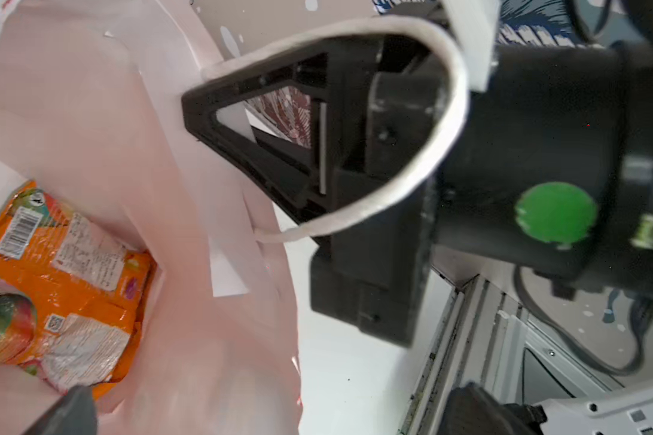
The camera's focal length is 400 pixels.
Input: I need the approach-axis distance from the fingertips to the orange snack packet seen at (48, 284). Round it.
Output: Still 15 centimetres.
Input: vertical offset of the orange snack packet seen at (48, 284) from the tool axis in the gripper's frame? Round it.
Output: Move 10 centimetres down.
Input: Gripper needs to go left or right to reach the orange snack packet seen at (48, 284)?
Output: That's left.
